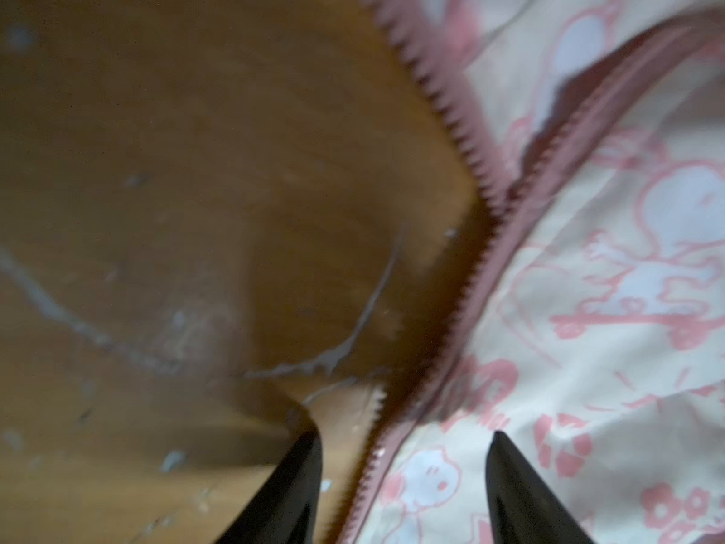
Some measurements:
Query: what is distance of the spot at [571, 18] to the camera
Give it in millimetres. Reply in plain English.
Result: Measured from the camera, the spot at [571, 18] is 63 millimetres away.
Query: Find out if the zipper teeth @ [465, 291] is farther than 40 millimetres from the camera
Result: Yep
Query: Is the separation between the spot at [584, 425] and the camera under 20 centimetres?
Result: Yep
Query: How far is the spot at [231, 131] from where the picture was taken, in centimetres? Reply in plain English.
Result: The camera sees the spot at [231, 131] at a depth of 7.2 centimetres.
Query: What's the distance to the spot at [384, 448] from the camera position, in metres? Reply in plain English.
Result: From where the picture was taken, the spot at [384, 448] is about 0.099 metres away.
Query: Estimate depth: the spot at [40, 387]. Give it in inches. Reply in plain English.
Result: The distance from the camera to the spot at [40, 387] is 3.3 inches.
